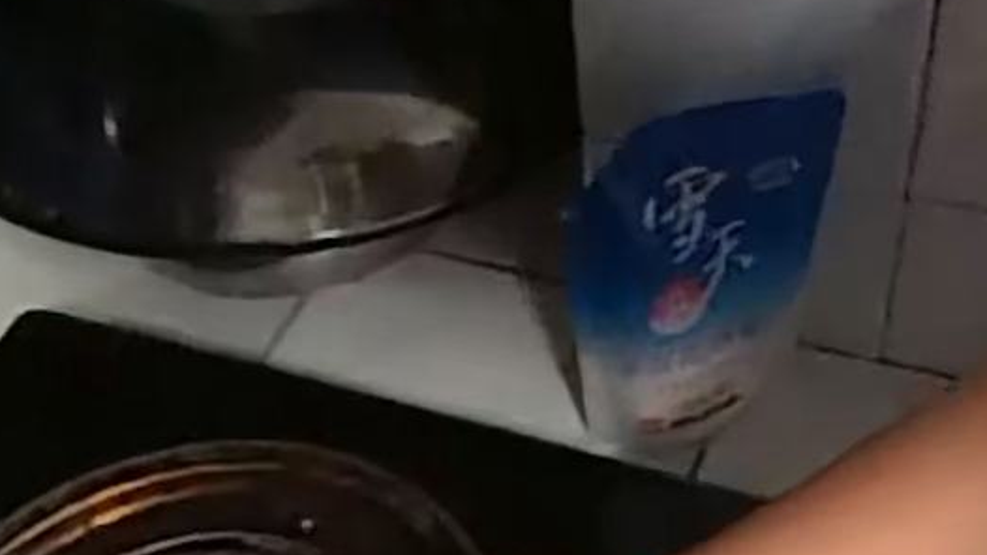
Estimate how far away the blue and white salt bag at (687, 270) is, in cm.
59.7
